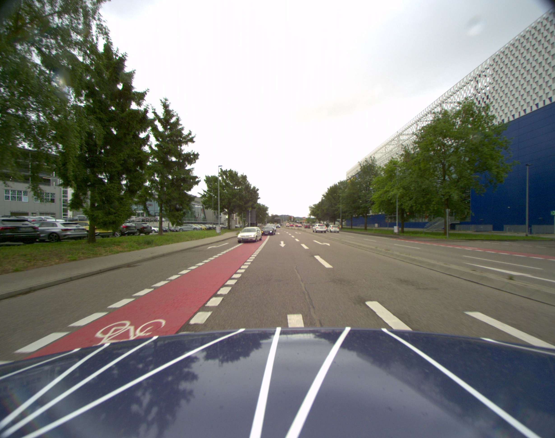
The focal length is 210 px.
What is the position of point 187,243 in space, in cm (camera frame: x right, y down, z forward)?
(-809, 219, 1842)

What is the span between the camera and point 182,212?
68.8 ft

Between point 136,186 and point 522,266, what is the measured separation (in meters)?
19.5

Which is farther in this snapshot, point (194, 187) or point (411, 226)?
point (411, 226)

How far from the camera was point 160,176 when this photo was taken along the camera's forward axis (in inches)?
742

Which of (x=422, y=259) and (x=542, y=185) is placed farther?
(x=542, y=185)

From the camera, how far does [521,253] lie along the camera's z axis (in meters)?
12.3

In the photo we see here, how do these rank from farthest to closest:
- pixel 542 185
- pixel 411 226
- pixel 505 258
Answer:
1. pixel 411 226
2. pixel 542 185
3. pixel 505 258

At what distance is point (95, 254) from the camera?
10339 mm

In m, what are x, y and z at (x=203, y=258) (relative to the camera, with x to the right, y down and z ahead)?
(-3.86, 2.07, 10.73)

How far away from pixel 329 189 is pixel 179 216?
203ft

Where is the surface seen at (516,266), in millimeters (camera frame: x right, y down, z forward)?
(9455, 1899, 7960)

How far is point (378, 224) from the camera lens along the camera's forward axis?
71.7 m

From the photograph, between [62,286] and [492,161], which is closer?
[62,286]

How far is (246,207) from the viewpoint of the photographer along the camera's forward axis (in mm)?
49847

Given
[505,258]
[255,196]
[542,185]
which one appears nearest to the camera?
[505,258]

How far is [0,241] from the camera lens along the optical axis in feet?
35.0

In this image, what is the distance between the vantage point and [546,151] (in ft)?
88.9

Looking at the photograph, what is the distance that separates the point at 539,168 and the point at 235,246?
136 ft

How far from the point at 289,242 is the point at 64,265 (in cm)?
1406

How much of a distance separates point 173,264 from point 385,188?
1332 inches

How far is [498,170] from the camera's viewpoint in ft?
70.0

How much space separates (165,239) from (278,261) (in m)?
12.8
